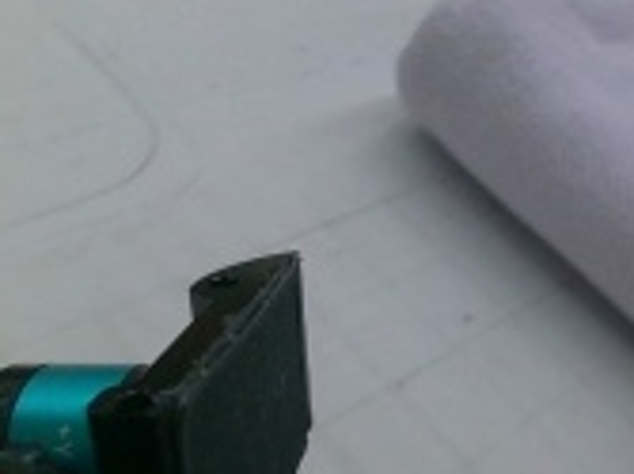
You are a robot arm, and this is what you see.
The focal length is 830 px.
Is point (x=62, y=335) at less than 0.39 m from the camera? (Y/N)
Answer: Y
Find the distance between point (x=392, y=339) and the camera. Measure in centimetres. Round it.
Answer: 18 cm
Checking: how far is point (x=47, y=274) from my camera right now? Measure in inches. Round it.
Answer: 7 in
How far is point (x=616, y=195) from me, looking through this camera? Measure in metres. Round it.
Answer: 0.18 m
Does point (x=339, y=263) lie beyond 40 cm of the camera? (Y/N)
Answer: N
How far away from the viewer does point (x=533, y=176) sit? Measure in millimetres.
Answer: 197 mm
